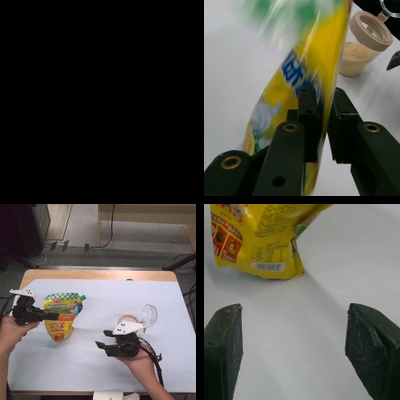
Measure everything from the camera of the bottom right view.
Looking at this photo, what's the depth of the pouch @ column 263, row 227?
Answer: About 20.9 centimeters
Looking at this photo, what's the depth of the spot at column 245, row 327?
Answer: About 22.9 centimeters
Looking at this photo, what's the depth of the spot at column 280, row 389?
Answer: About 19.0 centimeters
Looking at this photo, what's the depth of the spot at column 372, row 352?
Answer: About 8.6 centimeters
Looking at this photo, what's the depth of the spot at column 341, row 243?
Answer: About 30.5 centimeters
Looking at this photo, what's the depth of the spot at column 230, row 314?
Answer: About 9.0 centimeters
